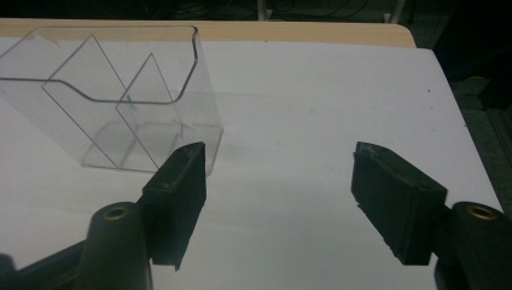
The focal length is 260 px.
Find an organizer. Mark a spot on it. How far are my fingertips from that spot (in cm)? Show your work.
Where the fingertips would meet: pixel (276, 159), depth ≈ 11.2 cm
Organizer: pixel (108, 85), depth ≈ 22.0 cm
Ahead = object depth - fingertip depth = 22.0 - 11.2 = 10.8 cm
Right of the fingertips ≈ -13.3 cm
Down from the fingertips ≈ -5.7 cm
Total distance = sqrt(ahead^2 + right^2 + down^2) = sqrt(10.8^2 + (-13.3)^2 + (-5.7)^2) = 18.1 cm
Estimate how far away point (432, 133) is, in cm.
23.2
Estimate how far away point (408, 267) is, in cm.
16.8
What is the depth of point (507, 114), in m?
1.07
